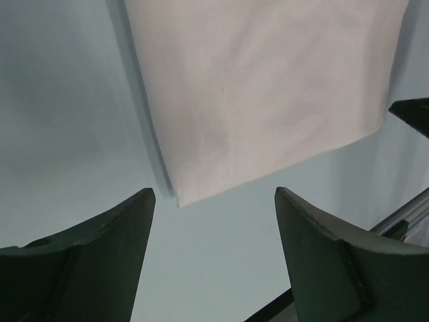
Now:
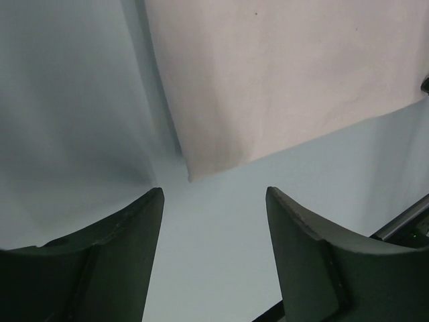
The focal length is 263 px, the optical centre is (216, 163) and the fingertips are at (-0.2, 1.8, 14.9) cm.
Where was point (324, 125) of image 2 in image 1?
[284, 160]
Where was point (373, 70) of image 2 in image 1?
[321, 117]
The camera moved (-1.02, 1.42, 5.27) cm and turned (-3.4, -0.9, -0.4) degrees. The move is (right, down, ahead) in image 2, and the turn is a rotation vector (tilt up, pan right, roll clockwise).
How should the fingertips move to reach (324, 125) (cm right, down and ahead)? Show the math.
Match in image 1: (284, 160)
Lens distortion: small
Corrected for the turn = (284, 160) rotated by (3.4, 0.9, 0.4) degrees = (289, 145)
Parallax in x = 289 - 324 = -35 px
Pixels from centre = 289 - 216 = 73 px
Depth = (focal length * move right - pixels from centre * move ahead) / parallax = (263 * (-1.02) - 73 * 5.27) / (-35) = (-268.26 - 384.71) / (-35) = -652.97 / (-35) = 18.7 cm
Right of the camera = (x - centre x) * depth / focal length = (324 - 216) * 18.7 / 263 = 7.7 cm
Down from the camera = (y - centre y) * depth / focal length = (125 - 163) * 18.7 / 263 = -2.7 cm
Offset = (right, down, depth) - fingertips = (7.7, -2.7, 18.7) - (-0.2, 1.8, 14.9) = (7.9, -4.5, 3.8) cm
Between the fingers? no
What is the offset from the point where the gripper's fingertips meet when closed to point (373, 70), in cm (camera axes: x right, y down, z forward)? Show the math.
Match in image 1: (321, 117)
Lens distortion: small
Corrected for the turn = (321, 117) rotated by (3.4, 0.9, 0.4) degrees = (328, 101)
Parallax in x = 328 - 373 = -45 px
Pixels from centre = 328 - 216 = 112 px
Depth = (focal length * move right - pixels from centre * move ahead) / parallax = (263 * (-1.02) - 112 * 5.27) / (-45) = (-268.26 - 590.24) / (-45) = -858.5 / (-45) = 19.1 cm
Right of the camera = (x - centre x) * depth / focal length = (373 - 216) * 19.1 / 263 = 11.4 cm
Down from the camera = (y - centre y) * depth / focal length = (70 - 163) * 19.1 / 263 = -6.8 cm
Offset = (right, down, depth) - fingertips = (11.4, -6.8, 19.1) - (-0.2, 1.8, 14.9) = (11.6, -8.6, 4.2) cm
Between the fingers? no
